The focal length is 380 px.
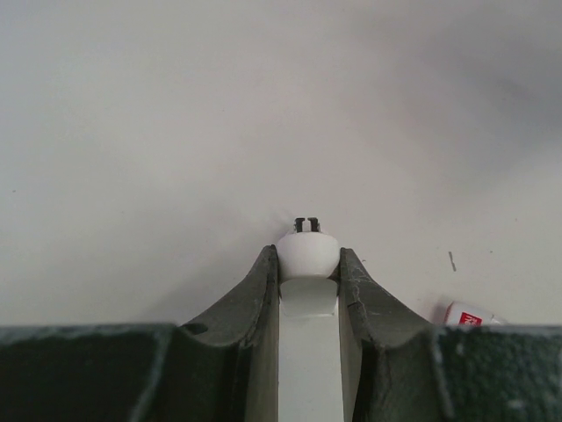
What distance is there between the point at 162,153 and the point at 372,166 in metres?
0.147

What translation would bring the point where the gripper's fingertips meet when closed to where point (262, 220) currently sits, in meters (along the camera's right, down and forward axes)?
(-0.023, -0.013, 0.090)

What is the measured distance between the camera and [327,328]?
0.198 meters

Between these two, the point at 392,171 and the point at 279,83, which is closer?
the point at 392,171

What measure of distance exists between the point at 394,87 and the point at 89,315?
26.3 cm

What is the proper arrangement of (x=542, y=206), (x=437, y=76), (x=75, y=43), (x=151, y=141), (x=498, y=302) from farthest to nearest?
(x=75, y=43) → (x=437, y=76) → (x=151, y=141) → (x=542, y=206) → (x=498, y=302)

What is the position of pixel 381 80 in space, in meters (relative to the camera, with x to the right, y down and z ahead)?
(0.083, -0.107, 0.304)

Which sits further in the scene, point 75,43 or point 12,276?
point 75,43

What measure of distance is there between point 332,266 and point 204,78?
246 mm

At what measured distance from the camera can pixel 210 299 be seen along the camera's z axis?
0.213 m

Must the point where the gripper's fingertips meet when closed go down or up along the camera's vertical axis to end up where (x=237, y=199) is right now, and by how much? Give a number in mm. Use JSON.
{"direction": "up", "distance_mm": 26}

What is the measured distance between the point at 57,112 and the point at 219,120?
127 millimetres

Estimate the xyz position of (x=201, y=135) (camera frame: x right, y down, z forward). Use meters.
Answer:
(-0.057, -0.055, 0.283)

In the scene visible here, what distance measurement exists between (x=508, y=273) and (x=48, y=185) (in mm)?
296

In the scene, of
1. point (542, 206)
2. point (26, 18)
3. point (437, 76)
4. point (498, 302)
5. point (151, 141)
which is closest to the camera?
point (498, 302)

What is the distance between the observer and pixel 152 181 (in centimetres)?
26.2

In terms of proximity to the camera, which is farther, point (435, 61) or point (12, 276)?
point (435, 61)

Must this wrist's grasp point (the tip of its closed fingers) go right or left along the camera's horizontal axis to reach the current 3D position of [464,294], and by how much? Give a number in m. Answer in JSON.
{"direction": "right", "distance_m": 0.090}

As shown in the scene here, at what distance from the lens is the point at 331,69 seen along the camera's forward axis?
1.032ft

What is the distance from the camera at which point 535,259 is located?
8.21 inches

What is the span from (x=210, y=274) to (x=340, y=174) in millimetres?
106

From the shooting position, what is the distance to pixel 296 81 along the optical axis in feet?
1.016

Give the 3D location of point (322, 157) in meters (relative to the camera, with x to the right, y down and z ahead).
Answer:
(0.029, -0.037, 0.263)

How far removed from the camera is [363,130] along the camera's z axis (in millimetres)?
274

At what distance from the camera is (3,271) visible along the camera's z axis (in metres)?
0.233

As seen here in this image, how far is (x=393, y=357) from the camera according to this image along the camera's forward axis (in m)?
0.046

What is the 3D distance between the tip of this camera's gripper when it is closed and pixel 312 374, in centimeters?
7.3
